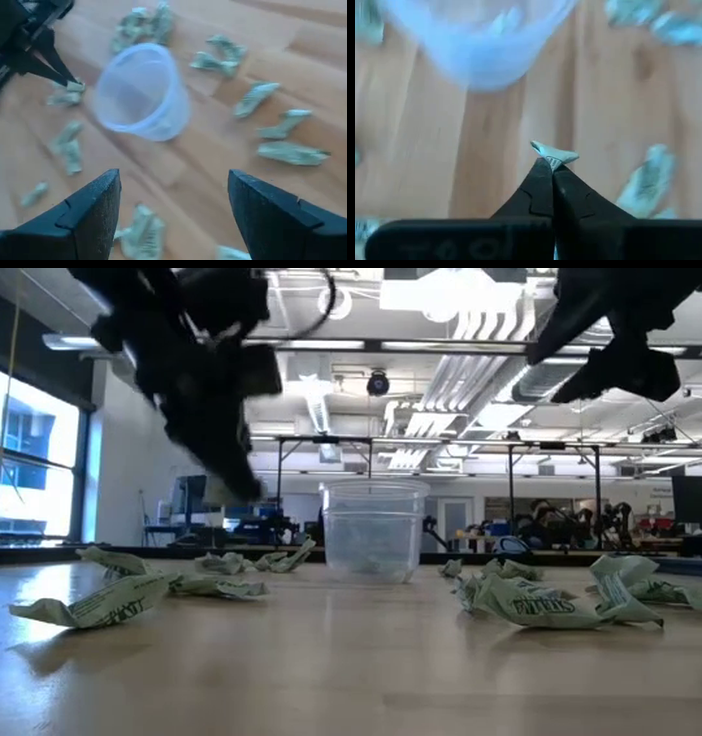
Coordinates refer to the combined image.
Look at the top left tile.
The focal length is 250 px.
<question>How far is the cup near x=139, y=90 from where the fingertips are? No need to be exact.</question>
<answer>Roughly 25 centimeters.</answer>
